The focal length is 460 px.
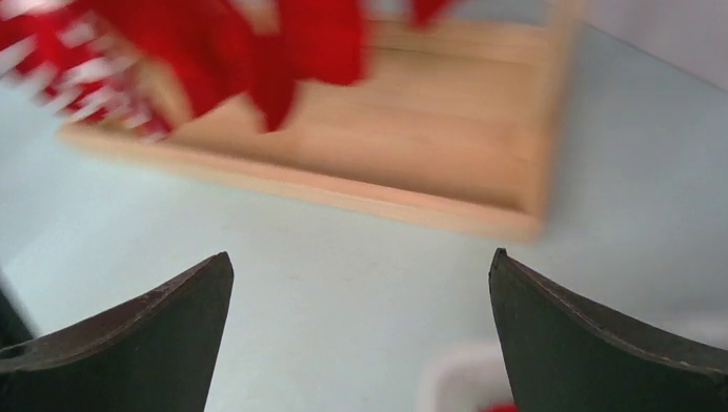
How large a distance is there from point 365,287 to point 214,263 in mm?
349

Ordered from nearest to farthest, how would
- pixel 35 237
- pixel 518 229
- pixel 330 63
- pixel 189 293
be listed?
pixel 189 293 < pixel 330 63 < pixel 518 229 < pixel 35 237

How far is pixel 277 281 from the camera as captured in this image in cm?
48.9

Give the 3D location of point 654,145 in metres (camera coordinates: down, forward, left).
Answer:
(-0.065, 0.481, -0.310)

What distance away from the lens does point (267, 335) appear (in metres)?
0.468

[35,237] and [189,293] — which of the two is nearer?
[189,293]

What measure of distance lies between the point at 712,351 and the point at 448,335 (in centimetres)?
37.9

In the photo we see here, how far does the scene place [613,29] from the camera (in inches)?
21.06

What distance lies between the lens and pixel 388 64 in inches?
22.38

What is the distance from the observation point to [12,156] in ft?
2.031

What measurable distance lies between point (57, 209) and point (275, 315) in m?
0.331

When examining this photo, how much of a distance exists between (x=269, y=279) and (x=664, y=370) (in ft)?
1.494

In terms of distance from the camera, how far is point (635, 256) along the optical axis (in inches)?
17.34

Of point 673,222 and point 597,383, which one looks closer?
point 597,383

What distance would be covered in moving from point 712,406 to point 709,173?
0.515 m

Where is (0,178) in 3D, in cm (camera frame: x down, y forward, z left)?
(-3.8, 60.7, 49.2)

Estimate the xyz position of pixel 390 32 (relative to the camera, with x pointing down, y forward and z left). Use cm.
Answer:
(-21.1, 55.3, -3.2)

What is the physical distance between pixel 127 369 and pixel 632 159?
522 mm

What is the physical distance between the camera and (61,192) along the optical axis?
58.2 cm

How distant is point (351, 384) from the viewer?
436 mm

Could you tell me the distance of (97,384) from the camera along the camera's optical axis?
72mm

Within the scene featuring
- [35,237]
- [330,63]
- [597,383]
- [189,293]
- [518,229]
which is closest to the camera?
[597,383]

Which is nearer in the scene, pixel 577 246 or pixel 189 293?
pixel 189 293
